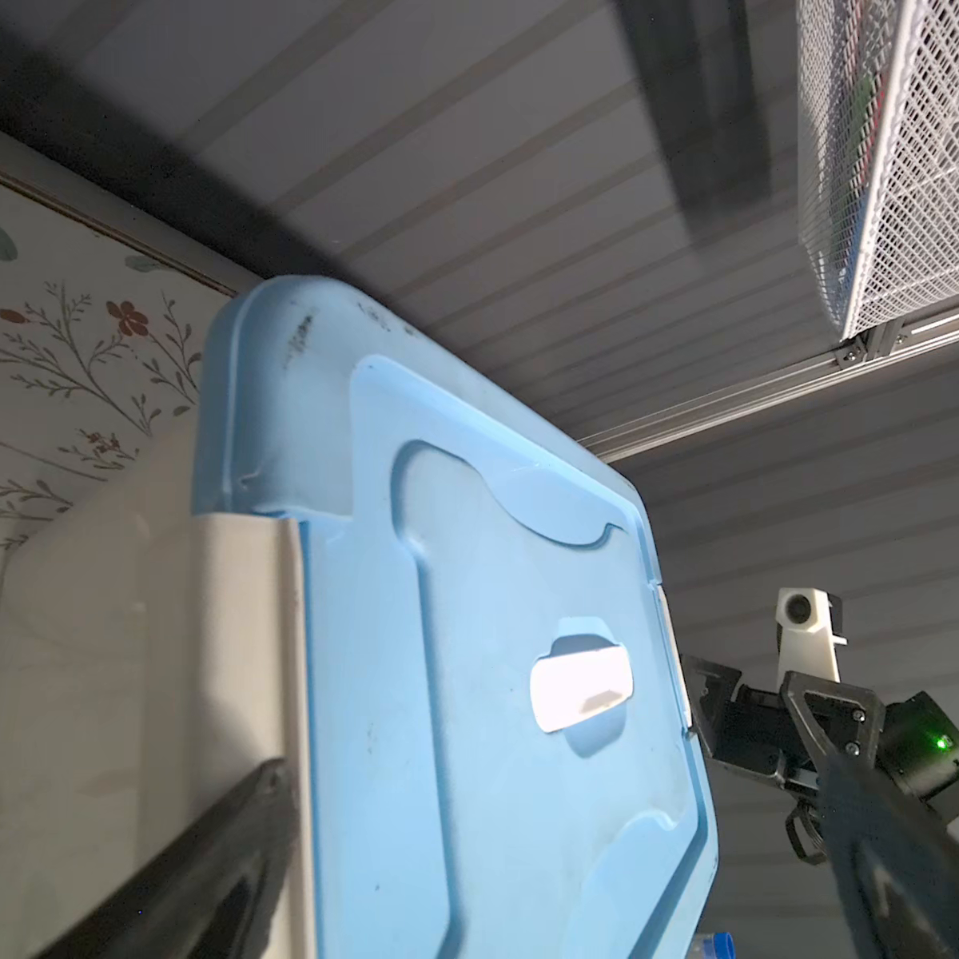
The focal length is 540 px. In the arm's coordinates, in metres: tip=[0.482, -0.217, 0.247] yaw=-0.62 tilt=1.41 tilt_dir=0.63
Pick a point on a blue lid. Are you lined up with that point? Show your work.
Blue lid: pixel (503, 837)
Going straight down, the gripper lands at: (85, 873)
Gap right in the image ≈ 0.068 m
Gap up in the image ≈ 0.011 m
Image right, in the arm's axes = (cos(yaw), sin(yaw)) = (cos(-0.62), sin(-0.62)) = (0.814, -0.581)
Image up, in the arm's axes = (-sin(yaw), cos(yaw)) = (0.581, 0.814)
Move = gap right × image right + gap up × image up = 0.068 × (0.814, -0.581) + 0.011 × (0.581, 0.814) = (0.062, -0.031) m
Target = tip + move = (0.482, -0.217) + (0.062, -0.031) = (0.544, -0.248) m
Length of the move = √(0.062² + (-0.031)²) = 0.069 m
Lined up (within 0.02 m)? 0.069 ≥ 0.02, so no
